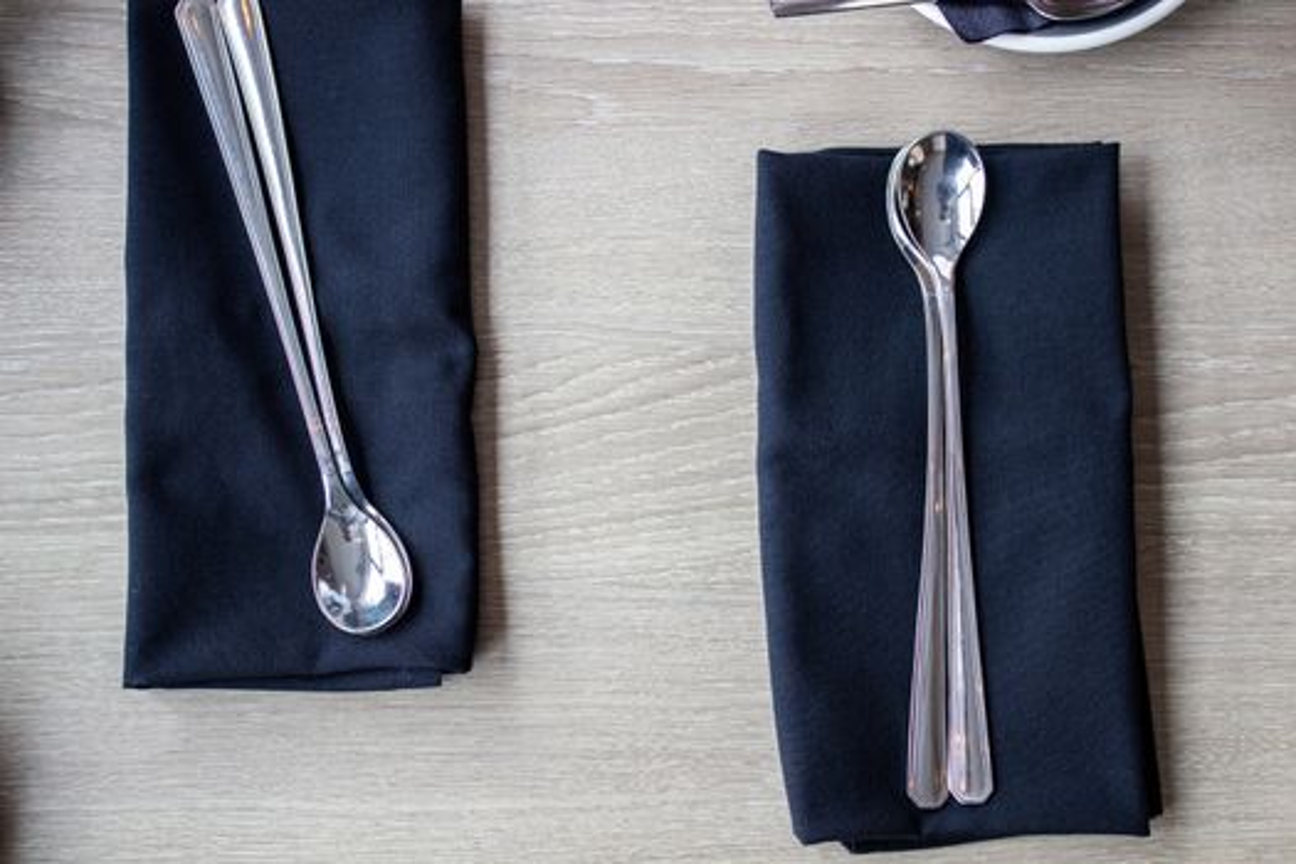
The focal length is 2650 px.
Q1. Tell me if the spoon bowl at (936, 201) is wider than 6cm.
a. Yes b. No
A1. b

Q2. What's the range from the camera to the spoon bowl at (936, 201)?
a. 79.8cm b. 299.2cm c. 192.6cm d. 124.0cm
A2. a

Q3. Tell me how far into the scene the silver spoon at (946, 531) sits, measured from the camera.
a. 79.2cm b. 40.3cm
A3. a

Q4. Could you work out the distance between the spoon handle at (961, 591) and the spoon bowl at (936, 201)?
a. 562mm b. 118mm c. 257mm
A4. b

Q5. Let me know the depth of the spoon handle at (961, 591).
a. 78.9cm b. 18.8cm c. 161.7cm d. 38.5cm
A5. a

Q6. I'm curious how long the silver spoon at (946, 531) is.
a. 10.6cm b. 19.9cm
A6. b

